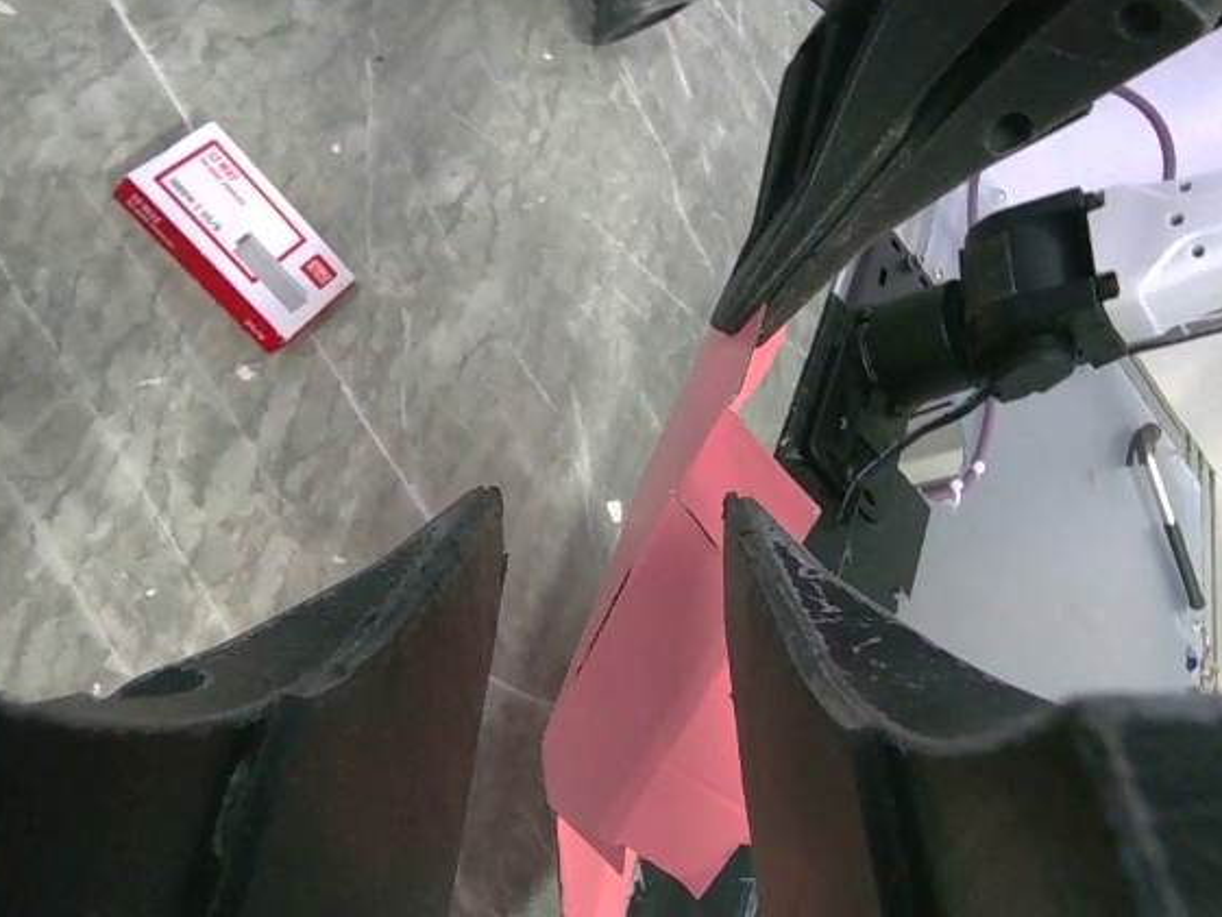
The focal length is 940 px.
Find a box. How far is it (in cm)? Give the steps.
Pixel: (199, 192)
Opposite edges: (195, 276), (280, 192)
Size in pixels = √((280 − 195)² + (276 − 192)²) = 120 px
True size ≈ 4.0 cm
Depth = focal length × true size ÷ size in pixels = 940 × 4.0 ÷ 120 = 31.3 cm
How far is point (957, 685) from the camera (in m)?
0.076
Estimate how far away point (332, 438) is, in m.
0.323
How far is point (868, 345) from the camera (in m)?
0.538
